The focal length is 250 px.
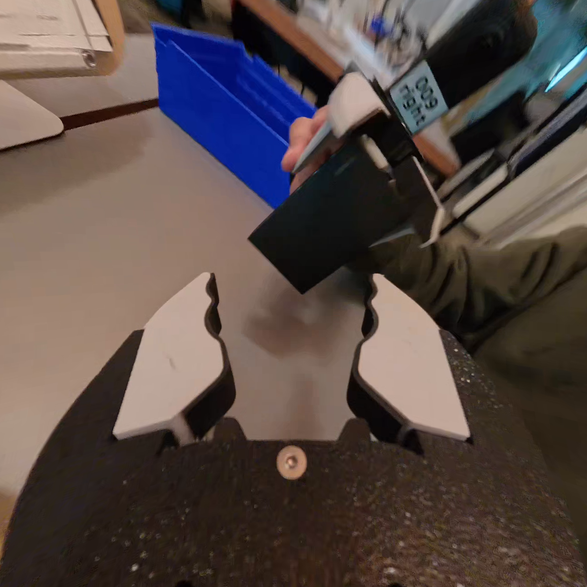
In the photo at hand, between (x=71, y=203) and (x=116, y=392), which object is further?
(x=71, y=203)

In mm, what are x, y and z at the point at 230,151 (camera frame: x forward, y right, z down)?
(395, -101, -228)

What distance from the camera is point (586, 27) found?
3343 mm

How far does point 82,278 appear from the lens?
226 mm

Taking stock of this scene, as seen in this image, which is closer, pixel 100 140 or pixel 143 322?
pixel 143 322

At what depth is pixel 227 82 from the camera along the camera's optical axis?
499mm

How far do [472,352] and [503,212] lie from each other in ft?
13.487

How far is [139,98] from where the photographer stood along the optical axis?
40.6cm

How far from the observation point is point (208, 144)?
0.408 meters

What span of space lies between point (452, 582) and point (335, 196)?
0.447ft

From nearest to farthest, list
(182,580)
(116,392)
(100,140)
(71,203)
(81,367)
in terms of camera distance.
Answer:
(182,580)
(116,392)
(81,367)
(71,203)
(100,140)

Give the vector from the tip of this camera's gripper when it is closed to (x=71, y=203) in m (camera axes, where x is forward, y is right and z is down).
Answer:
(0.115, -0.232, -0.084)

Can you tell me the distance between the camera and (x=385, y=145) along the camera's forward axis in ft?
0.600

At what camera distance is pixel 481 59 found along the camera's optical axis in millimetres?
164

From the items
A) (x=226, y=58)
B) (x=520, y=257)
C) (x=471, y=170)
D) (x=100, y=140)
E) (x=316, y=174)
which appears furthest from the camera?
(x=471, y=170)

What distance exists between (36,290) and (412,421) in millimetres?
284

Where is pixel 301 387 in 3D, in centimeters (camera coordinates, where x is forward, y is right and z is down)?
(27.3, 0.9, 10.4)

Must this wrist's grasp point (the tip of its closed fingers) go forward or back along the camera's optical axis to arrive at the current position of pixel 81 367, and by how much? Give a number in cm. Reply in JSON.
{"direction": "forward", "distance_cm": 4.8}

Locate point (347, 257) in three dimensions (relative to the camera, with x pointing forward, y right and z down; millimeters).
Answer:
(149, 33, -22)

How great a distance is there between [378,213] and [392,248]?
215 millimetres

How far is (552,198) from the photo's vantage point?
2.895 metres

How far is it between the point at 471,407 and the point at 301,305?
0.278 meters

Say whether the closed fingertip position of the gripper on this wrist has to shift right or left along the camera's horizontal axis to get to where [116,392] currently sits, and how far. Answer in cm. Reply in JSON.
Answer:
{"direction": "left", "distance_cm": 4.7}

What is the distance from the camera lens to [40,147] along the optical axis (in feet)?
0.901

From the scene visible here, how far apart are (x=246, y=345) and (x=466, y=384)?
0.226m

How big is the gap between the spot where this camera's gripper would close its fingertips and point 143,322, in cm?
17.0

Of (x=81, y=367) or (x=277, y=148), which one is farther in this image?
(x=277, y=148)
